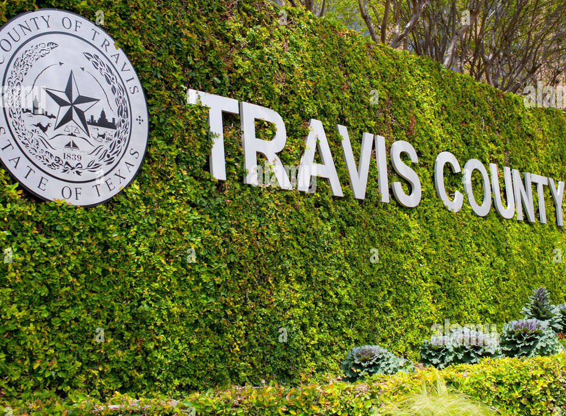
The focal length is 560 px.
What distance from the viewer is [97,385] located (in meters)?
4.54

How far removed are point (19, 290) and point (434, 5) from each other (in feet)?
41.3

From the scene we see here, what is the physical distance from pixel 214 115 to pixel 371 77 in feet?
10.0

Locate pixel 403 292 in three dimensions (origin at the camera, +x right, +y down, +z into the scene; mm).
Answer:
(1600, 1122, 7409)

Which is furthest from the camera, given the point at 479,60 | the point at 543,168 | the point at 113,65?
the point at 479,60

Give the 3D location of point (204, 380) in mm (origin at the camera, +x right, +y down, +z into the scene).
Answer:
(-731, 1615, 5218)

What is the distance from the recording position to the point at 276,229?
20.0 ft

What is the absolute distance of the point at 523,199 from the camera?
10.3 m

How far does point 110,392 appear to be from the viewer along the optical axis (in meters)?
4.61

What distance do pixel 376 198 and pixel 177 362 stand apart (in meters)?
3.58

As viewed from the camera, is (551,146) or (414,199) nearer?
(414,199)

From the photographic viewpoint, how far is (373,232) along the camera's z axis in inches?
285

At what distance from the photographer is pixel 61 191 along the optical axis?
4.56m

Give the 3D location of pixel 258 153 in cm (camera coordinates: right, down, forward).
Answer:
(-26, -60, 614)

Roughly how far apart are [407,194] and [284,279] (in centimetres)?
274

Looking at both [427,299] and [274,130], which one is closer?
[274,130]

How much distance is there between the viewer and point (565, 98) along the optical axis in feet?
58.3

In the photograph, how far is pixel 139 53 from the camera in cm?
522

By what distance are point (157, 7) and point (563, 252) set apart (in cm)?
933

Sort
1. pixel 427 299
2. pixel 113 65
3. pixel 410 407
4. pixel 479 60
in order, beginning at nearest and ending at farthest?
pixel 410 407 < pixel 113 65 < pixel 427 299 < pixel 479 60

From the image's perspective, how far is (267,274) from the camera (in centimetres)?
592

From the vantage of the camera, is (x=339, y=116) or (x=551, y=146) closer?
(x=339, y=116)

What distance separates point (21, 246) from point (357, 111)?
184 inches
